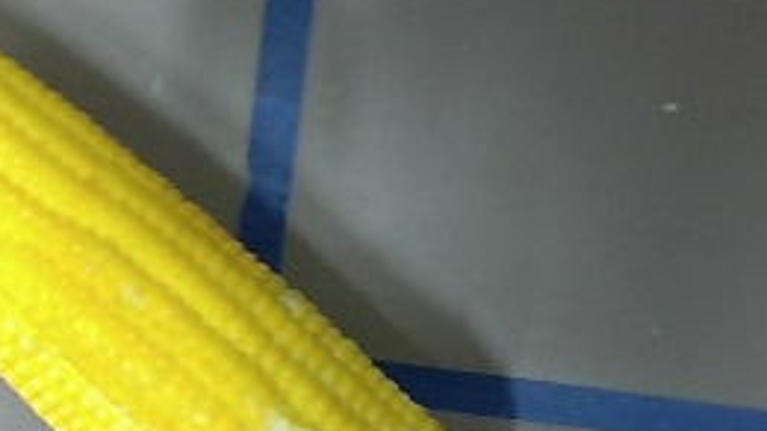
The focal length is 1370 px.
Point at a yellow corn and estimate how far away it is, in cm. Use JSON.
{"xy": [205, 388], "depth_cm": 25.7}
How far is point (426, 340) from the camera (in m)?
0.30
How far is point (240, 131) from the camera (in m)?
0.29
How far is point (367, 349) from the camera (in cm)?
30.3
